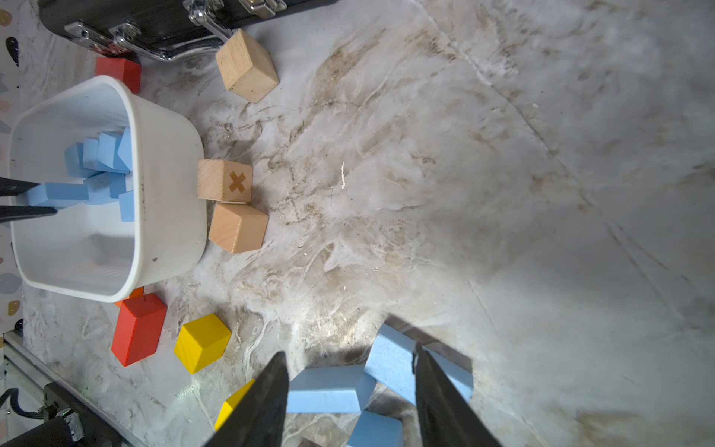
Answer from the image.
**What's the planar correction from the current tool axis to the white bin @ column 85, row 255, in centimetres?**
33.2 centimeters left and 8.5 centimeters down

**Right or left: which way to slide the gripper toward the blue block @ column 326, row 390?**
Left

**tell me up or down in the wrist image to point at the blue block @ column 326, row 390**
Down

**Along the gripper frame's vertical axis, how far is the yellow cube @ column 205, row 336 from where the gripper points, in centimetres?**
9.2 centimeters down

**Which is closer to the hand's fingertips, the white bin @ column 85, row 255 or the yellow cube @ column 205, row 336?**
The yellow cube

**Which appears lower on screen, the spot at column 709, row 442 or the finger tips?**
The spot at column 709, row 442

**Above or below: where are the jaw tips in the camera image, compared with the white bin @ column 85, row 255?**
Below

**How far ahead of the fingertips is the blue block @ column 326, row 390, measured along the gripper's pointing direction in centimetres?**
3.8 centimeters

